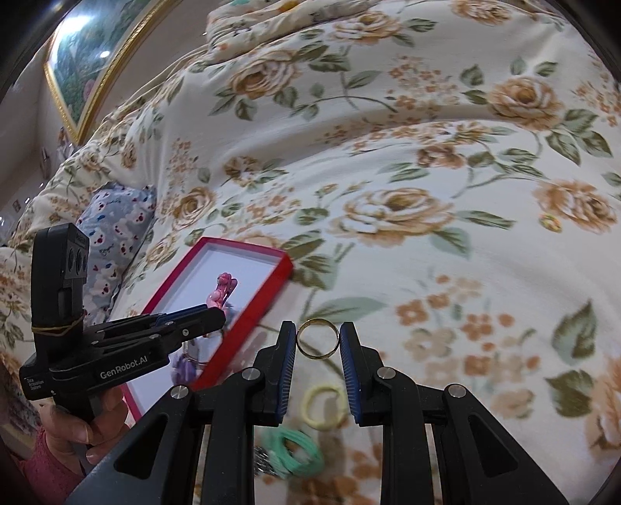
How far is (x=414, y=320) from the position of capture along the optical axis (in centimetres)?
18.8

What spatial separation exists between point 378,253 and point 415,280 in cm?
5.6

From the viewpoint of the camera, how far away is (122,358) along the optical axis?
0.09 m

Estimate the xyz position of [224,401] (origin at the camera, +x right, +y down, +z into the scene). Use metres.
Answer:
(-0.029, 0.043, 0.063)

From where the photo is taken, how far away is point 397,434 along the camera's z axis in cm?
5.1

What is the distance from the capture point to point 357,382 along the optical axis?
0.251 feet

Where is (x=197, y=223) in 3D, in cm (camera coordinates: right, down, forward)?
(-30.4, -11.0, 55.8)

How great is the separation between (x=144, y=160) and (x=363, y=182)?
758 mm

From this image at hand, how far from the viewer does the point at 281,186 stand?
1.493 ft

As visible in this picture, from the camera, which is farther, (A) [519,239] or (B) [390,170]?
(B) [390,170]

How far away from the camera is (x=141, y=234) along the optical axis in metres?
0.66

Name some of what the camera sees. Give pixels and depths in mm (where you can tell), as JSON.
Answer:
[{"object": "patterned pillow", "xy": [113, 229], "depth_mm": 558}, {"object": "gold ring", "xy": [317, 343]}, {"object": "yellow hair tie", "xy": [324, 406]}, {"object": "clip", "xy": [223, 289], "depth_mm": 192}, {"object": "small ring", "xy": [550, 222]}, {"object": "box", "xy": [280, 280], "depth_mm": 281}]

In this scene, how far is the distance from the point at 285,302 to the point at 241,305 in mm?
61

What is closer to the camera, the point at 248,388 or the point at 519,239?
the point at 248,388

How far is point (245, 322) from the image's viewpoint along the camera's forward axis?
246 millimetres

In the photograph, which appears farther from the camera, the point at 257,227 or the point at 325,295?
the point at 257,227

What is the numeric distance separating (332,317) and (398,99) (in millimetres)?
431

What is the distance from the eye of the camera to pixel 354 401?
73mm
